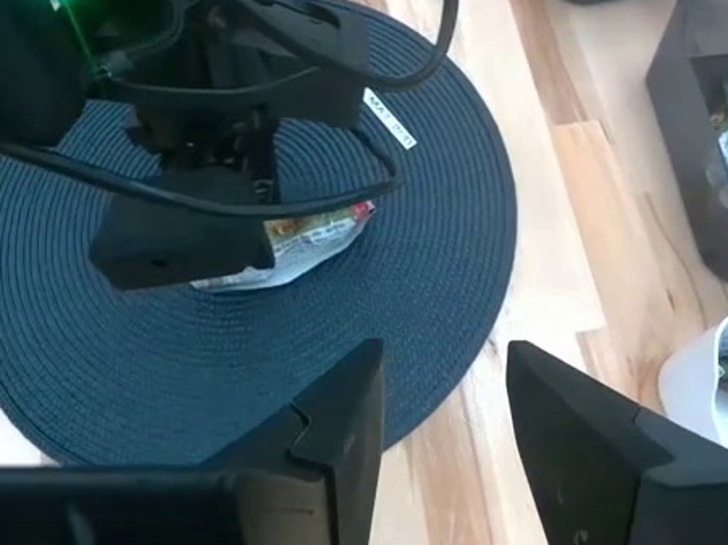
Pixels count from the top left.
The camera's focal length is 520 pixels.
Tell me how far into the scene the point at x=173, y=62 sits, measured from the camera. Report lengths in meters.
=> Approximately 0.199 m.
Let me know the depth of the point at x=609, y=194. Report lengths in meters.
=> Approximately 0.347 m.
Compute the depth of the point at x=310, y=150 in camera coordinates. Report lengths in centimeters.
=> Approximately 37.5 cm.
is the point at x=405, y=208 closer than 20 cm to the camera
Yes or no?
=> No.
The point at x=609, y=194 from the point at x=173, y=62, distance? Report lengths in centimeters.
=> Approximately 28.1 cm.
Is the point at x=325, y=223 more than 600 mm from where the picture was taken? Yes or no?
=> No.
